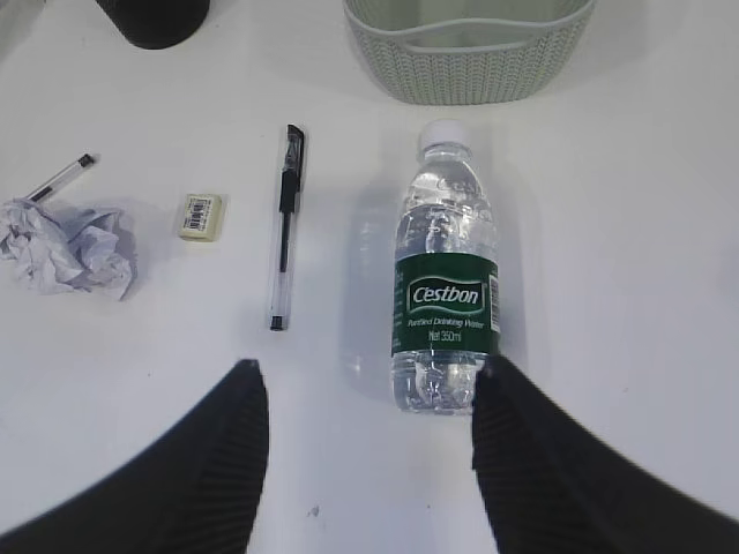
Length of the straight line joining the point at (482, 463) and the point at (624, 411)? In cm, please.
25.0cm
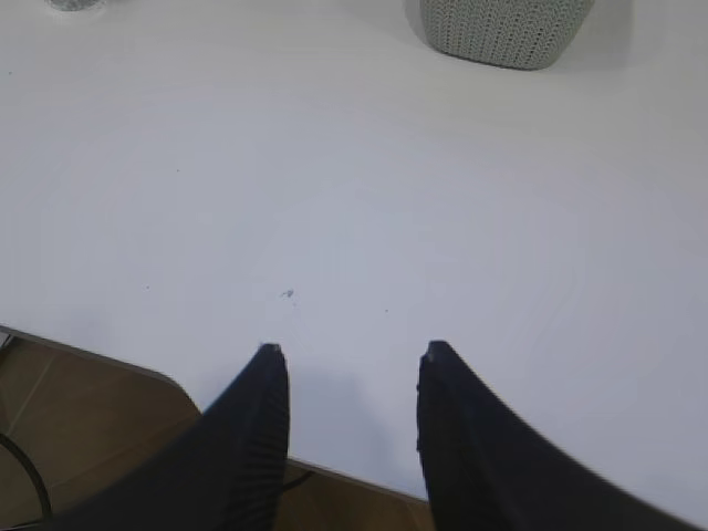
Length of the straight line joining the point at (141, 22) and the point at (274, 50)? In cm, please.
13.2cm
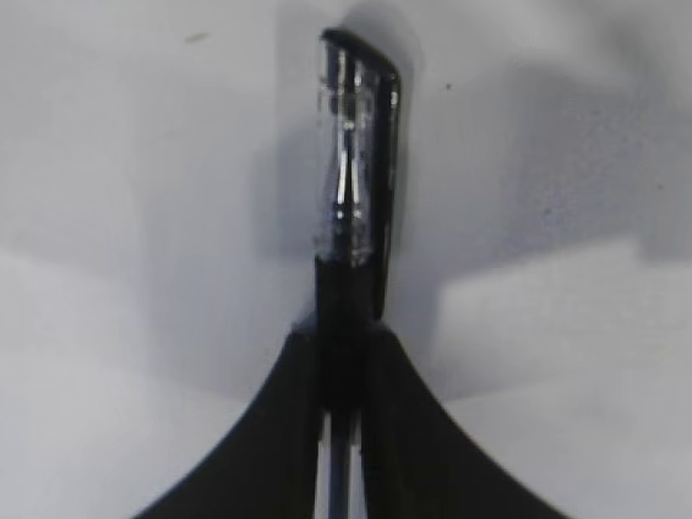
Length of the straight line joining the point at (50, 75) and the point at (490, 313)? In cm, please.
8.7cm
